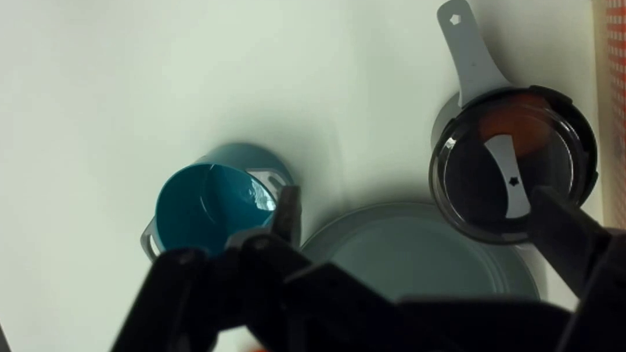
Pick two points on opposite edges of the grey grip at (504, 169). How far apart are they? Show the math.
Real span: about 6.5 cm
Endpoints: (496, 135), (517, 217)
Apparent span = sqrt((517 - 496)^2 + (217 - 135)^2) = 85 px
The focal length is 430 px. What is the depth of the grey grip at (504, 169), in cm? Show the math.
Distance = focal length * real span / apparent span = 430 * 6.5 / 85 = 32.9 cm
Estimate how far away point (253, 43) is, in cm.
40.1
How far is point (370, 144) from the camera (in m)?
0.414
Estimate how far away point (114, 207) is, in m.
0.470
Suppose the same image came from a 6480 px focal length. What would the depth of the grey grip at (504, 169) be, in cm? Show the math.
Distance = focal length * real span / apparent span = 6480 * 6.5 / 85 = 495.5 cm
